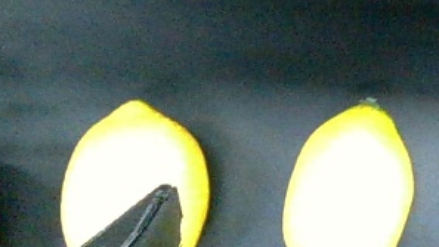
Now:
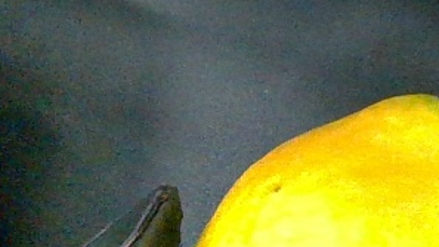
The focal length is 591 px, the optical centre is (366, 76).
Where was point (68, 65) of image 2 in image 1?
[21, 141]
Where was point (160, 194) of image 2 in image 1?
on the gripper
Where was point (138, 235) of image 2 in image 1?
on the gripper
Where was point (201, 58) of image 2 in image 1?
[76, 121]
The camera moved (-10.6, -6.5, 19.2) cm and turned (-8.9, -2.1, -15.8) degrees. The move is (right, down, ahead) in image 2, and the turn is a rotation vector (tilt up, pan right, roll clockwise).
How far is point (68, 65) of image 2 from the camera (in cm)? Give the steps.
Match in image 1: (21, 141)
Lens distortion: small
With the camera's turn undone = (21, 141) rotated by (8.9, 2.1, 15.8) degrees = (55, -42)
Shift in y = -42 - 65 = -107 px
Pixels from centre = -42 - 76 = -118 px
Depth = (focal length * move down - pixels from centre * move ahead) / shift = (591 * (-6.5) - (-118) * 19.2) / (-107) = (-3841.5 - (-2265.6)) / (-107) = -1575.9 / (-107) = 14.7 cm
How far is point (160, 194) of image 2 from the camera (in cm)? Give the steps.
Match in image 1: it moves with the camera, so can't triangulate
Estimated depth ~ 9.4 cm
